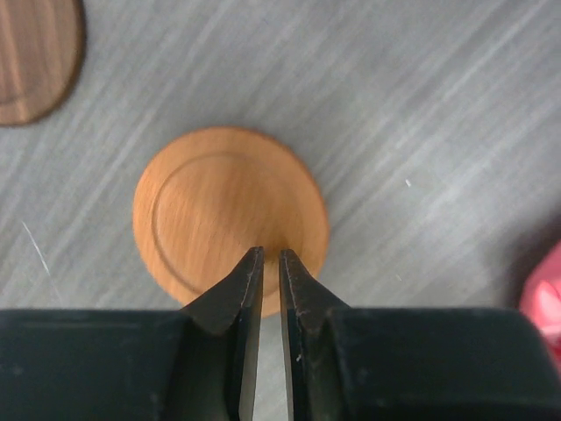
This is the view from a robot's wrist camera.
**Question:** How far is the spot at pixel (362,127) from me, looking through this camera? Use metres.
**Answer:** 0.139 m

**Question:** Please tell me whether the spot at pixel (142,97) or the spot at pixel (529,124) is farther from the camera.
**Answer:** The spot at pixel (142,97)

**Question:** How far from the camera would you say the spot at pixel (56,180) is? Use metres.
**Answer:** 0.169 m

**Question:** Along the viewing direction, how far away is the spot at pixel (185,126)? Use metres.
**Answer:** 0.152 m

**Question:** How far off is the spot at pixel (44,54) from whoever took this picture? Use metres.
**Answer:** 0.149 m

**Question:** Distance between the spot at pixel (362,127) and the spot at pixel (44,54) please
Use metres.
**Answer:** 0.141 m

**Question:** The spot at pixel (348,284) — depth? Use metres.
**Answer:** 0.157 m

**Question:** How far would I have to move to get from the spot at pixel (185,126) to the spot at pixel (56,180) in a straight line? Use metres.
**Answer:** 0.075 m

